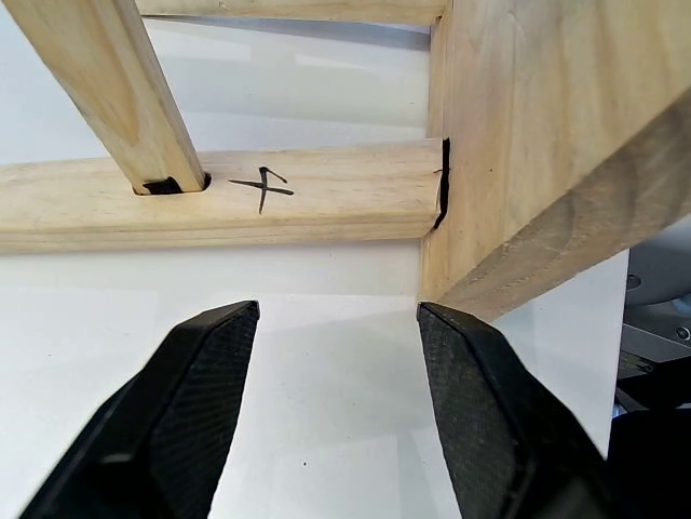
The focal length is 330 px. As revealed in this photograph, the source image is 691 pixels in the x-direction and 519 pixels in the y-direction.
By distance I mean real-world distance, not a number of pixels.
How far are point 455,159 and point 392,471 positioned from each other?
111 mm

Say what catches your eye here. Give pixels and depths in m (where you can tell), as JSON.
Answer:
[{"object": "crossbar", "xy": [217, 195], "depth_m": 0.120}, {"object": "seat board", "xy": [561, 142]}]

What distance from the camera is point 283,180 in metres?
0.122

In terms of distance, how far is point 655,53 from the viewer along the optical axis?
0.050m

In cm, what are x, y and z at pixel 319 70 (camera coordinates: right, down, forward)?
(-1.6, -12.6, 19.6)

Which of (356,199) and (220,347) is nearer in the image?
(220,347)

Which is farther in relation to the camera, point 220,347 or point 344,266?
point 344,266

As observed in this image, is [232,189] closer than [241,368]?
No

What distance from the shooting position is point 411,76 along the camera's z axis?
0.644 feet

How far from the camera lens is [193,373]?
0.205 ft

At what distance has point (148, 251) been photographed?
0.136 metres

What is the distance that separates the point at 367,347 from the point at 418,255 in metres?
0.046

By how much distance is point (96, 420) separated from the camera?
0.186 ft

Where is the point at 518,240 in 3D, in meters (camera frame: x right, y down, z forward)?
(0.041, -0.010, 0.077)

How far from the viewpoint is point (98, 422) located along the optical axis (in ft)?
0.186

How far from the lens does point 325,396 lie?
0.398 feet

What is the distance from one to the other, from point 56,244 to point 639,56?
180 millimetres

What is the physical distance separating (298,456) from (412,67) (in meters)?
0.216
